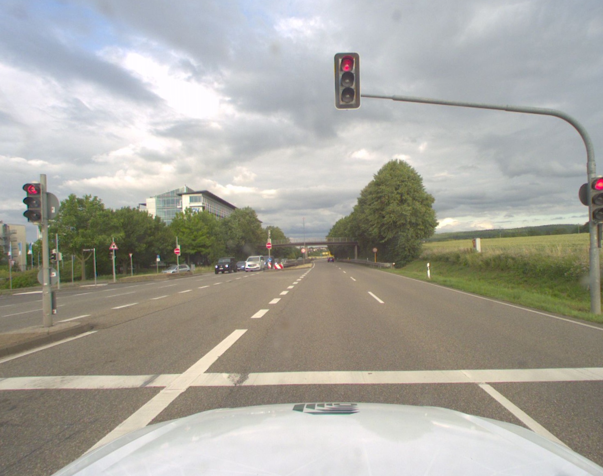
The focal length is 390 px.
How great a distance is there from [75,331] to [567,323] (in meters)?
10.4

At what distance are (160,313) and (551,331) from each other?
31.8ft

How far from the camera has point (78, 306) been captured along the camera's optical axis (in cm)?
1529

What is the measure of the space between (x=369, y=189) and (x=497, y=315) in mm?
39873

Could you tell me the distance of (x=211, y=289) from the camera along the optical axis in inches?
811

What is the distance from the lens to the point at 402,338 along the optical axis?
7.03m

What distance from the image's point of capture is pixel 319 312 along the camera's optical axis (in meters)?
10.6

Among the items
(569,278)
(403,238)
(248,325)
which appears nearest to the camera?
(248,325)

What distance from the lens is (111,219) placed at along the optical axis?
52.3m

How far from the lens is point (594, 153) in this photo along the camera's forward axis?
993 cm

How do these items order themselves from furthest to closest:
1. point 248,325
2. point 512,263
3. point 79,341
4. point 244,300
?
point 512,263, point 244,300, point 248,325, point 79,341

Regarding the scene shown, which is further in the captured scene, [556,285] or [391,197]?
[391,197]

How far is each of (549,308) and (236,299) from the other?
33.1 ft

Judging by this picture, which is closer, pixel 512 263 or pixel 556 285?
pixel 556 285

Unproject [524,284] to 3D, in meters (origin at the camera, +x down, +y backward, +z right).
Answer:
(2.19, -18.32, 10.73)

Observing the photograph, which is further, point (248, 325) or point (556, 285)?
point (556, 285)

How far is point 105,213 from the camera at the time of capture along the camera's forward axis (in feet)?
164

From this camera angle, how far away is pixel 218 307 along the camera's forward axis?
1236 cm

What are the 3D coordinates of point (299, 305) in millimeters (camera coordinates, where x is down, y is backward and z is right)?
(2104, -12381, -35)

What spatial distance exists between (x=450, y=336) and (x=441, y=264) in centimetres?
2897

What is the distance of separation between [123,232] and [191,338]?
165ft

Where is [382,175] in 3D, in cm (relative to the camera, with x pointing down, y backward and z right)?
(-754, -4803, 1012)

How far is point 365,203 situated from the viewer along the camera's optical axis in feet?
182
